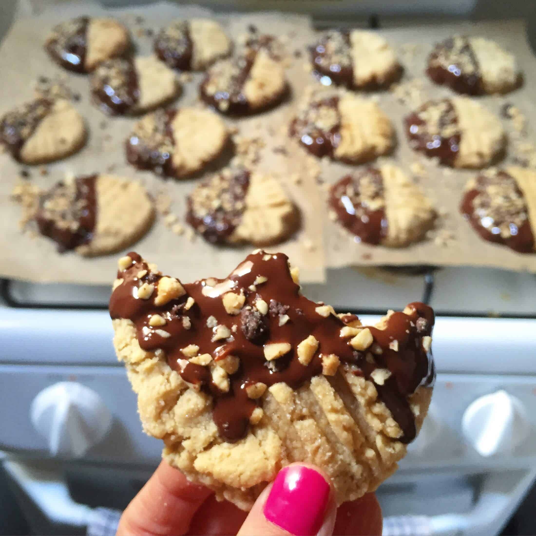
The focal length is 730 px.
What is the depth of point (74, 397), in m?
0.197
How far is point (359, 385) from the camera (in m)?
0.145
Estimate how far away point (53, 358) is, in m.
0.198
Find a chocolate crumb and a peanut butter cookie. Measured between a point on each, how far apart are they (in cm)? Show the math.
Chocolate crumb: pixel (253, 326), depth: about 14.1 cm
Peanut butter cookie: pixel (270, 378), depth: about 14.2 cm
Offset across the image: about 1.1 cm
Depth offset = 14.2 - 14.1 = 0.1 cm
Distance = sqrt(offset across the image^2 + depth offset^2) = sqrt(1.1^2 + 0.1^2) = 1.1 cm
